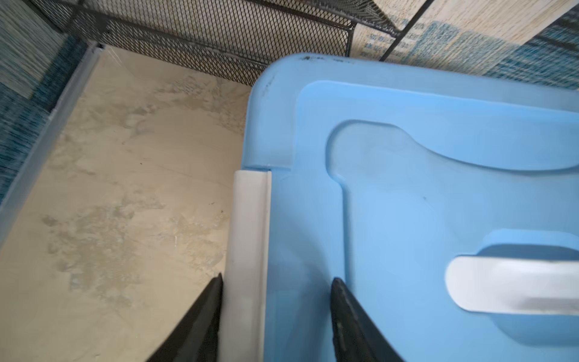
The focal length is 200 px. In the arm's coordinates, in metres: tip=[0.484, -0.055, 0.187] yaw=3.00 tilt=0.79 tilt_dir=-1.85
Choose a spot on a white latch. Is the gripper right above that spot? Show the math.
White latch: at (247, 219)
Spot straight below the gripper: (276, 291)
Gap right in the picture ≈ -0.014 m
Gap up in the picture ≈ 0.029 m
Picture right, in the arm's axes = (cos(yaw), sin(yaw)) = (cos(3.00), sin(3.00)) = (-0.990, 0.141)
Picture up, in the arm's axes = (-sin(yaw), cos(yaw)) = (-0.141, -0.990)
Move = gap right · picture right + gap up · picture up = -0.014 · (-0.990, 0.141) + 0.029 · (-0.141, -0.990) = (0.010, -0.031) m
Target = tip + move = (0.484, -0.055) + (0.010, -0.031) = (0.494, -0.086) m
Distance to move = √(0.010² + (-0.031)²) = 0.033 m
Lined up (within 0.02 m)? 0.033 ≥ 0.02, so no
